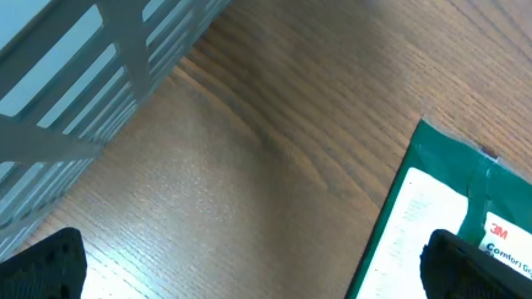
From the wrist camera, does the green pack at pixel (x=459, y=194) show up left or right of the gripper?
Right

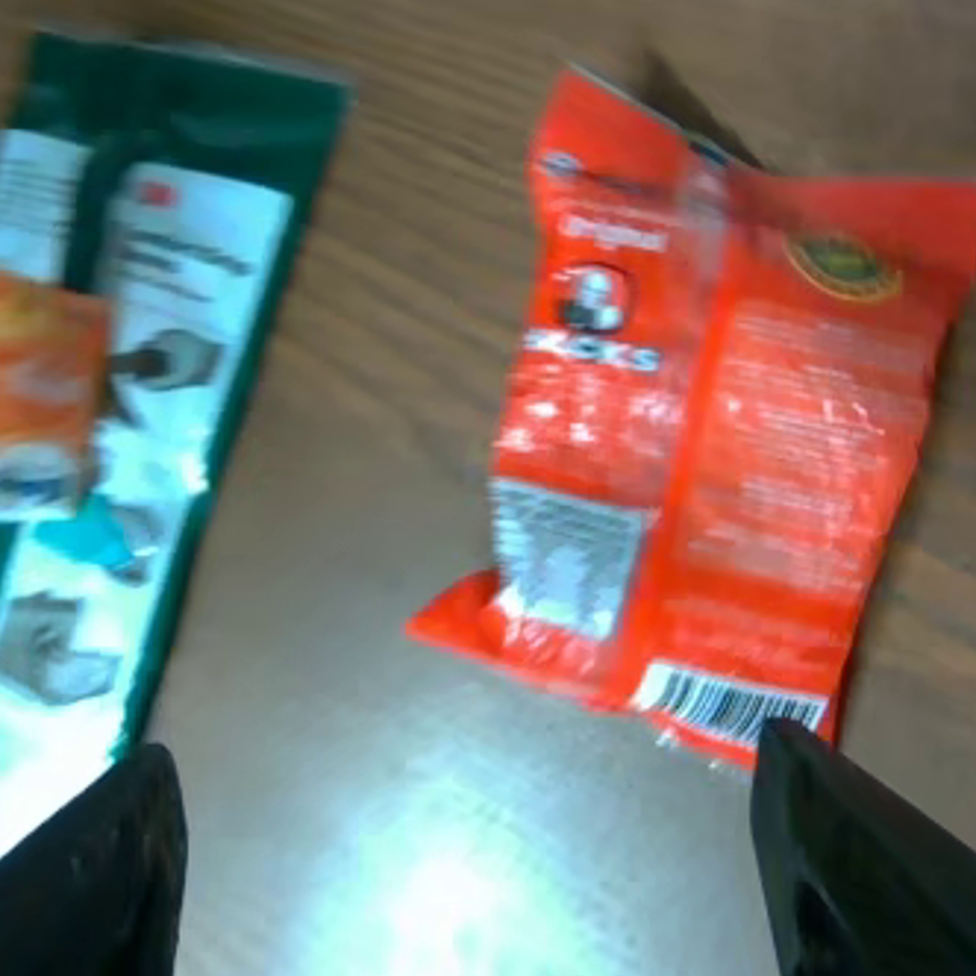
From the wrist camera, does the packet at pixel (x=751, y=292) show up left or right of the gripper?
Right

